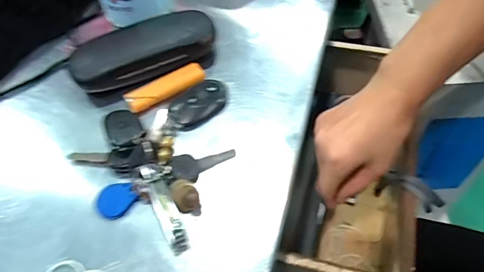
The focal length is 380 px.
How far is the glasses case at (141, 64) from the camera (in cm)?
39.9
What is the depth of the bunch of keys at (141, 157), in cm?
35.1
